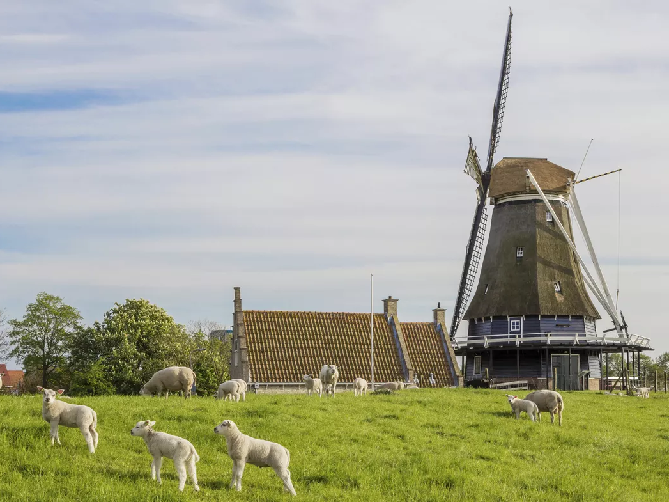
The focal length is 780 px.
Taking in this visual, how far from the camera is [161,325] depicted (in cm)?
6205

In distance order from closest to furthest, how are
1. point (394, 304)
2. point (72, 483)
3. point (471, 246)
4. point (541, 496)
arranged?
point (72, 483) < point (541, 496) < point (394, 304) < point (471, 246)

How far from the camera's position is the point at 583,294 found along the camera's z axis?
182ft

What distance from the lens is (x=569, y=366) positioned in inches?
2098

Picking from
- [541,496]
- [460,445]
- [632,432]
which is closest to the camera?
[541,496]

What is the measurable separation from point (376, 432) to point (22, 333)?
54.8m

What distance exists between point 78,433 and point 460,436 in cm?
1064

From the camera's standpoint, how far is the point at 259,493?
1450 centimetres

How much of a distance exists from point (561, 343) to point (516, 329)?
11.5ft

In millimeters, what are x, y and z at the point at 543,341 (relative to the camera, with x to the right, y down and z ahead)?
(13765, 5980, 51416)

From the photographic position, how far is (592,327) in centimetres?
5508

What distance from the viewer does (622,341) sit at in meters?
52.6

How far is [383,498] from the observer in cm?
1546

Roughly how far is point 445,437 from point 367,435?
2.61 meters

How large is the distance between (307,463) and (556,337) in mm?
38378

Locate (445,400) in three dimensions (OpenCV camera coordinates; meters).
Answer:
(4.26, 5.70, 29.90)

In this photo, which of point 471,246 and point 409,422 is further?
point 471,246

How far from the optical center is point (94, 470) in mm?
14958

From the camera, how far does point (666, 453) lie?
22.6 metres

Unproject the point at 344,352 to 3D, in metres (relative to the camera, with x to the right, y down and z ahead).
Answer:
(0.58, 6.11, 47.31)

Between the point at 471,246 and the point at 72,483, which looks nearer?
the point at 72,483

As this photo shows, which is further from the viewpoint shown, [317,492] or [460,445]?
[460,445]

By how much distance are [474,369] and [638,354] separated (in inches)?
471
